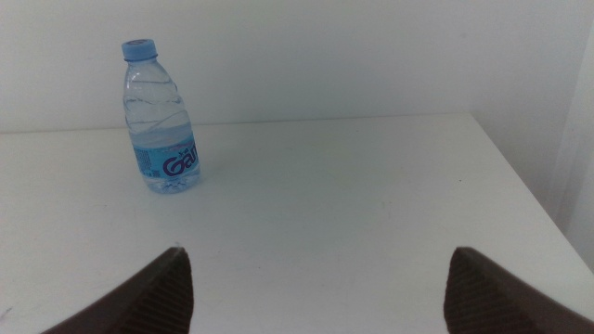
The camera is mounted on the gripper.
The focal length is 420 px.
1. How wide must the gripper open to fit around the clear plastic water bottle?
About 6.0 cm.
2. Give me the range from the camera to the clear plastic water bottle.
I'd estimate 44.3 cm.
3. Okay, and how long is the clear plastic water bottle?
About 16.8 cm, I think.
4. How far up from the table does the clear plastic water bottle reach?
It's 16.0 cm tall.
